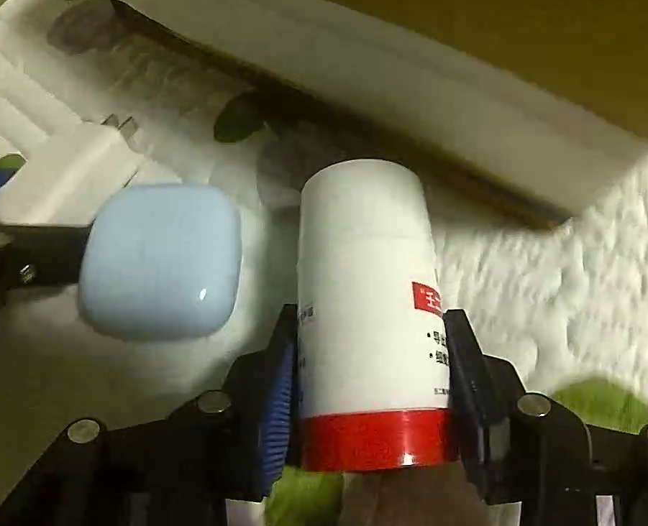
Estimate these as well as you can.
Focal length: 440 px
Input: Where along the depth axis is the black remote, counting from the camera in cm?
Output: No black remote in view
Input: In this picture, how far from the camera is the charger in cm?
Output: About 13.0 cm
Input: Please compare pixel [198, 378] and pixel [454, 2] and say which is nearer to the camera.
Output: Pixel [454, 2]
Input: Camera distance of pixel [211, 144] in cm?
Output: About 14.8 cm
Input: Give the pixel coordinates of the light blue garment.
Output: Light blue garment not visible
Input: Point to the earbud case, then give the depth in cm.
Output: [159, 262], 11.4 cm
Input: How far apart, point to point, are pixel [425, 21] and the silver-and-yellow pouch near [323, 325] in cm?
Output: Not visible
